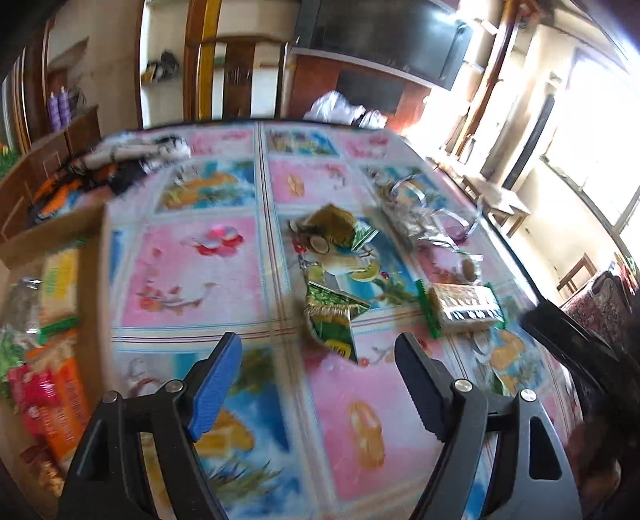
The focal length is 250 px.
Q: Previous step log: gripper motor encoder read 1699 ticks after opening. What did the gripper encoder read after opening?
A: 1699 ticks
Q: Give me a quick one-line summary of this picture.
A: A black two-jaw gripper reaches over a table with a colourful printed cloth, with snack packets scattered on it and a cardboard box of more packets at the left.
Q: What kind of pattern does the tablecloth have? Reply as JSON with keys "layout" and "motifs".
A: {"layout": "grid of pink and blue squares", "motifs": "fruit and floral prints"}
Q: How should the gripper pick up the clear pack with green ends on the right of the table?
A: Grip it gently across its narrow middle so the wrapper doesn't tear and the contents don't get crushed.
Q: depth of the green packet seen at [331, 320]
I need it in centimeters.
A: 16.8 centimetres
